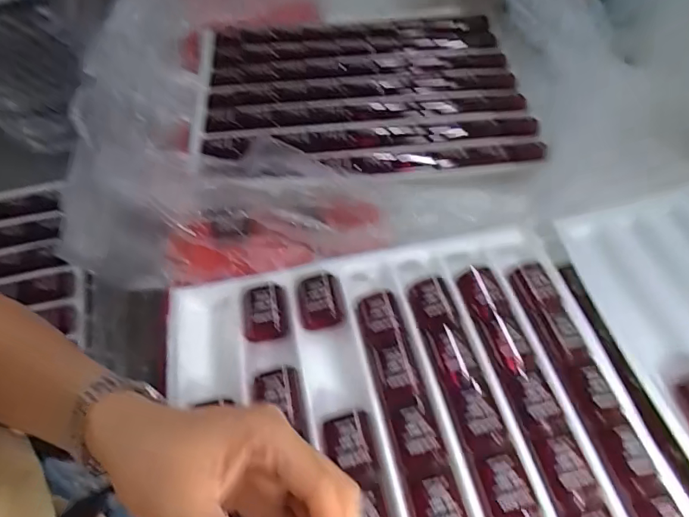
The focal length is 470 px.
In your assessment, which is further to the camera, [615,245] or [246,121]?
[246,121]

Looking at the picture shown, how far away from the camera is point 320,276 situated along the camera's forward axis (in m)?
0.37

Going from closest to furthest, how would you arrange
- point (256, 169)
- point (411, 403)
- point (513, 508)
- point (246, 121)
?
point (513, 508) → point (411, 403) → point (256, 169) → point (246, 121)

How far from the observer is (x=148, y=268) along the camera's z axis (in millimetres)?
446

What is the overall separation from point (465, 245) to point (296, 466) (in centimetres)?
25.1

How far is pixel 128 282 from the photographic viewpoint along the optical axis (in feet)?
1.49

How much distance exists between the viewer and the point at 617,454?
0.29 meters

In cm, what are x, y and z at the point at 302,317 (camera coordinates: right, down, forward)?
(-3.1, 4.4, 35.4)

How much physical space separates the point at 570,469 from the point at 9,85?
174.7 cm

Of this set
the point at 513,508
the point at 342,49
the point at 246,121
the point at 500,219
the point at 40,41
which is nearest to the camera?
the point at 513,508

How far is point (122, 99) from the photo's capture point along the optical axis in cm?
48.8

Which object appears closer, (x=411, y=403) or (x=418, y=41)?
(x=411, y=403)

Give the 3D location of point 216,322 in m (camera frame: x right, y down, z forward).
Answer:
(-0.102, 0.051, 0.380)

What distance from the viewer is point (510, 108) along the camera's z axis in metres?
0.55

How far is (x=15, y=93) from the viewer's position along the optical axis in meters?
1.45

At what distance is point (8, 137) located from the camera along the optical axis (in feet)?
4.90

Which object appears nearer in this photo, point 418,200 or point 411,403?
point 411,403

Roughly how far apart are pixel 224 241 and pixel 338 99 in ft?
0.72

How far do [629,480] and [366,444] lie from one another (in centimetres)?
16.2

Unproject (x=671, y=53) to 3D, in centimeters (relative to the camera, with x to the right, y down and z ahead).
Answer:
(32.5, -20.4, 45.8)

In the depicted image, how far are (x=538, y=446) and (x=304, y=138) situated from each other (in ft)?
1.23

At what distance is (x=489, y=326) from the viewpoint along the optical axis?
339 mm

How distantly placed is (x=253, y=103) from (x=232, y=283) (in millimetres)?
278
